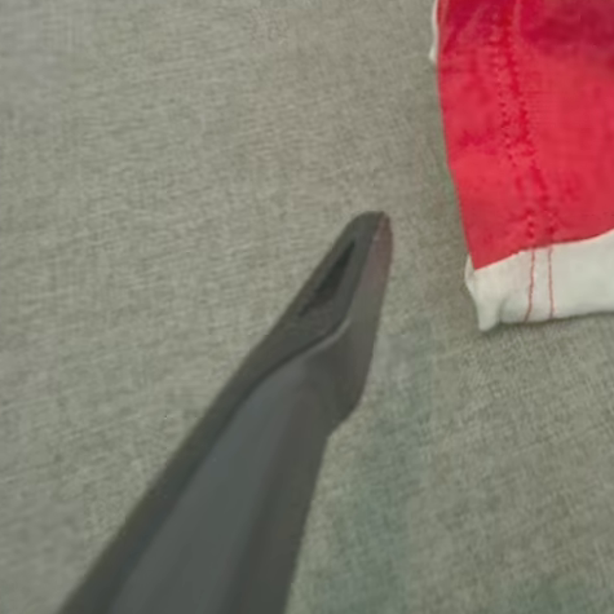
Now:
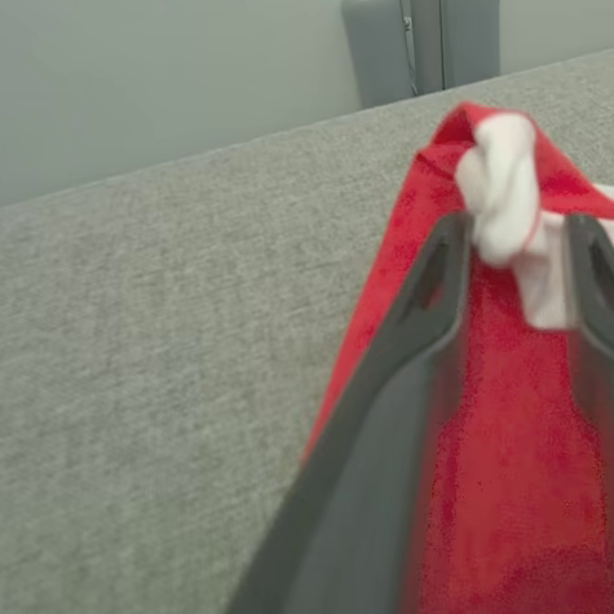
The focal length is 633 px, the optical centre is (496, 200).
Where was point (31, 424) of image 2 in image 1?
out of view
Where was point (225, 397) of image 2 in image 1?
out of view
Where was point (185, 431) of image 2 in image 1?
out of view
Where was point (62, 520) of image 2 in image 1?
out of view
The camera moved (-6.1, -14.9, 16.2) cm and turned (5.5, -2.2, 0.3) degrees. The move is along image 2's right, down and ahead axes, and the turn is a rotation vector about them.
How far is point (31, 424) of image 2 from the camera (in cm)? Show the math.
In image 1: out of view, so can't triangulate
Depth by eye ≈ 9.8 cm
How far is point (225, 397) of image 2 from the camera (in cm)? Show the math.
In image 1: out of view, so can't triangulate
Depth by eye ≈ 10.2 cm
